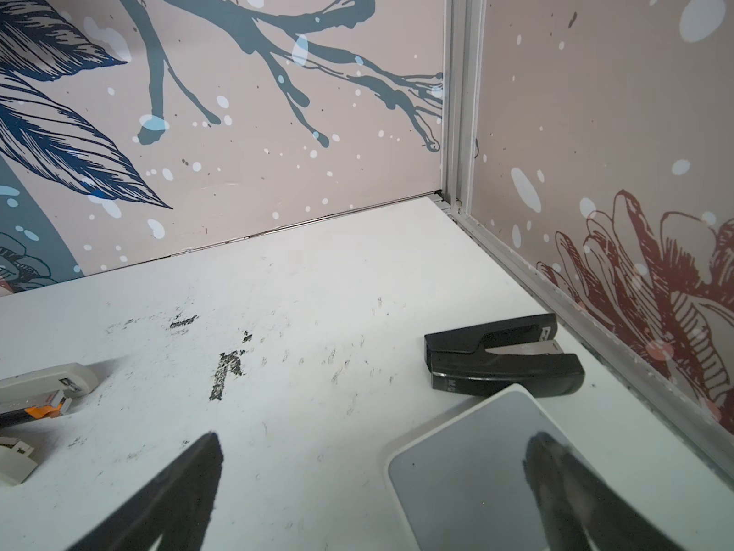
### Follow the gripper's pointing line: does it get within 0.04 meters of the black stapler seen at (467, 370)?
no

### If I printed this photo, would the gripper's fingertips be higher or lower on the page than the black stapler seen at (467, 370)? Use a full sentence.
The gripper's fingertips are lower in the photo.

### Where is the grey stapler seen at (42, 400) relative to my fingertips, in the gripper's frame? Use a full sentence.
Measured from the fingertips in the gripper frame, the grey stapler seen at (42, 400) lies 0.25 meters left, 0.10 meters down and 0.10 meters forward.

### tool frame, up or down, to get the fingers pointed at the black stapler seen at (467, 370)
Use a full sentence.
To aim directly at the black stapler seen at (467, 370), the end effector must shift, in its own frame, down.

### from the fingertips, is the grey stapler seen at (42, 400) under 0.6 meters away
yes

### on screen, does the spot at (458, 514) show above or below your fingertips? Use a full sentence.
The spot at (458, 514) appears below the fingertips in the image.

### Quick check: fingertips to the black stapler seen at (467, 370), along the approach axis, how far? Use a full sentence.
The remaining forward travel before the fingers are even with the black stapler seen at (467, 370) is 0.10 meters.

